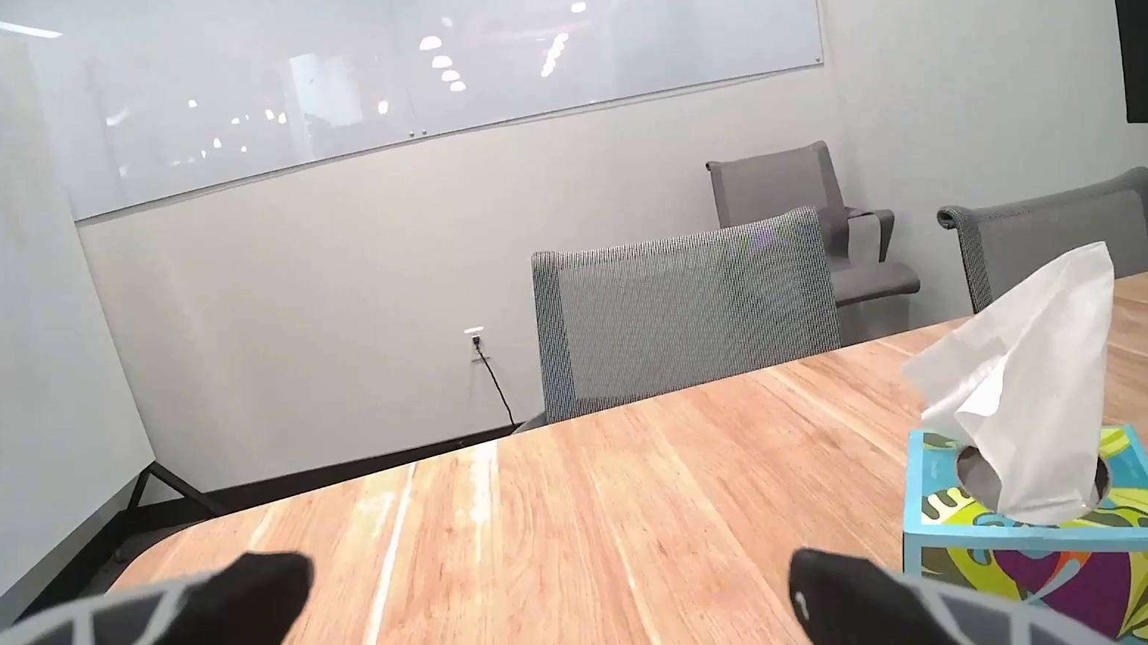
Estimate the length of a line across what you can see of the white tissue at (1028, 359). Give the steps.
Real size ≈ 7.8 cm
Endpoints: (990, 304), (1097, 457)
Size in the image = √((1097 − 990)² + (457 − 304)²) = 187 px
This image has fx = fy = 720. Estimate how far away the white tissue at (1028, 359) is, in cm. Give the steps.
Distance = focal length × real size ÷ size in the image = 720 × 7.8 ÷ 187 = 30.0 cm
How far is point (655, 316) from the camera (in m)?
1.099
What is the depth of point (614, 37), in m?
2.366
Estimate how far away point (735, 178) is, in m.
2.406
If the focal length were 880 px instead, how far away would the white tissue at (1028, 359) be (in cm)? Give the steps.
Distance = focal length × real size ÷ size in the image = 880 × 7.8 ÷ 187 = 36.7 cm
